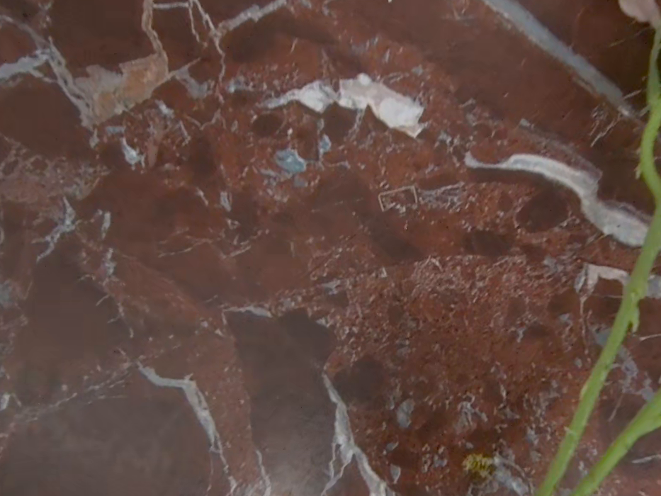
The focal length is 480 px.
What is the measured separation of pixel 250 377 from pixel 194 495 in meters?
0.04

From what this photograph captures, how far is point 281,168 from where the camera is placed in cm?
17.8

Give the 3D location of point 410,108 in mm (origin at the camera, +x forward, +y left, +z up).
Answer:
(172, -30, 45)

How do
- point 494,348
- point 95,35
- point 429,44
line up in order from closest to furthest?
point 494,348 → point 429,44 → point 95,35

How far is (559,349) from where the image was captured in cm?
14.7

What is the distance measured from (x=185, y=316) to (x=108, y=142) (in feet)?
0.21

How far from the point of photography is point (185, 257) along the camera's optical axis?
0.18 meters

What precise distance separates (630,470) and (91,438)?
0.598 feet

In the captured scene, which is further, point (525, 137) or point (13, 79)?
point (13, 79)

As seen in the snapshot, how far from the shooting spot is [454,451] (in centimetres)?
14.8

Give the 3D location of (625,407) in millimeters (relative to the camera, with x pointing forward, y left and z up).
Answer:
(139, -98, -49)

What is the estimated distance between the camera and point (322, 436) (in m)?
0.16

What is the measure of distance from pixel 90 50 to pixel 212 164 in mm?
59

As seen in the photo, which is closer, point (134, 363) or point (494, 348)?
point (494, 348)

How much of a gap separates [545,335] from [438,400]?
1.65 inches

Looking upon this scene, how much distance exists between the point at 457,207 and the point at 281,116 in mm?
69

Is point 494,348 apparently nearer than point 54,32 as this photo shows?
Yes

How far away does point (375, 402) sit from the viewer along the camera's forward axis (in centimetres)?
15.6

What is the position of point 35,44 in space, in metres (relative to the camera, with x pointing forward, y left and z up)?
(0.204, 0.101, 0.065)

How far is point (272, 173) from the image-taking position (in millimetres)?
178

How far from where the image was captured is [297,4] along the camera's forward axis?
0.615 ft

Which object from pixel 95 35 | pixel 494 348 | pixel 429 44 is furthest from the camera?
pixel 95 35

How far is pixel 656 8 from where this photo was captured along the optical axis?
0.14 m
